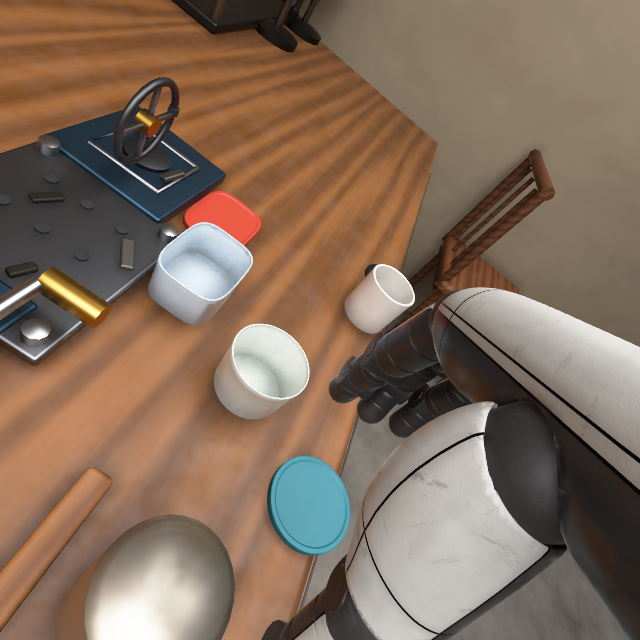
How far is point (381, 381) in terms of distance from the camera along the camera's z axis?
9.13 inches

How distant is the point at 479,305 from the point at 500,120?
1831mm

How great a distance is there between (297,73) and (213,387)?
1122mm

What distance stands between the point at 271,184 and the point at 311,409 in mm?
473

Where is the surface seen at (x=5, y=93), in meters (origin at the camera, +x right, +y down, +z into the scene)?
(-0.433, -0.312, 0.577)

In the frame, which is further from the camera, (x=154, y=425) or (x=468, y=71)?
(x=468, y=71)

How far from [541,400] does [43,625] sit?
0.385 metres

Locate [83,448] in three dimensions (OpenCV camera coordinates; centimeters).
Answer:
(-21.6, 11.7, 38.3)

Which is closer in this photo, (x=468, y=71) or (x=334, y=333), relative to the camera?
(x=334, y=333)

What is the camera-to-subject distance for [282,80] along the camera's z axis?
3.804ft

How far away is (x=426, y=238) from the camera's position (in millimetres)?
2035

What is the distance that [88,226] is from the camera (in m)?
0.507

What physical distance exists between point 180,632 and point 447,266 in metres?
1.667

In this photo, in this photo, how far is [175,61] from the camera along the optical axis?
89.0 centimetres

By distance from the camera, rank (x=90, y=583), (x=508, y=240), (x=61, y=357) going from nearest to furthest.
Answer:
(x=90, y=583)
(x=61, y=357)
(x=508, y=240)

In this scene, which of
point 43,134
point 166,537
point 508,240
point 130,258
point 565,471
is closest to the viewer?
point 565,471

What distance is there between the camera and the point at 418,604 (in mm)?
101

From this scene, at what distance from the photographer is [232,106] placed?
91.4cm

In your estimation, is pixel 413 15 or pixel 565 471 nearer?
pixel 565 471

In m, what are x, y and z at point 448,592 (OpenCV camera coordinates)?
(0.030, 0.063, 0.097)

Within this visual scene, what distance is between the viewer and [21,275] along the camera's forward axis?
424mm

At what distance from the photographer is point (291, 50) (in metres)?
1.328

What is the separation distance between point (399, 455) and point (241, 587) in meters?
0.362
